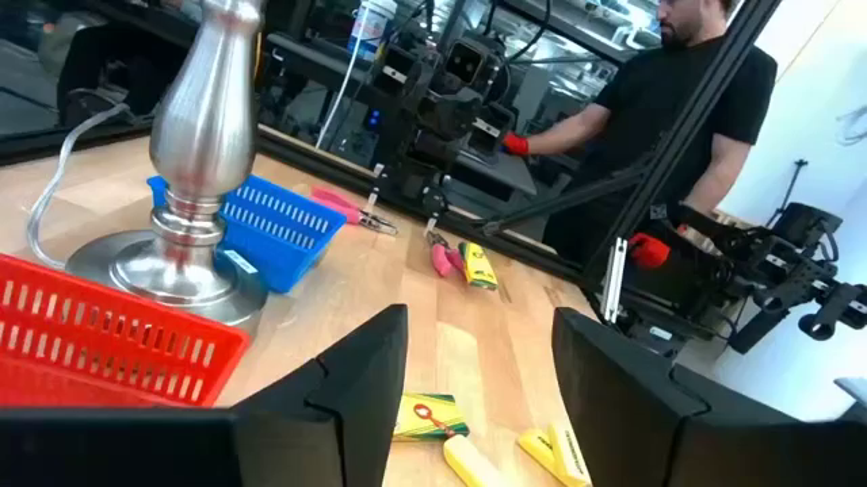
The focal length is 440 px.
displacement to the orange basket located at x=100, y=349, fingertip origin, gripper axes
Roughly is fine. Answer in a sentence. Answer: The displacement from the fingertips to the orange basket located at x=100, y=349 in the end-effector frame is 8 inches to the left, 3 inches down and 4 inches forward.
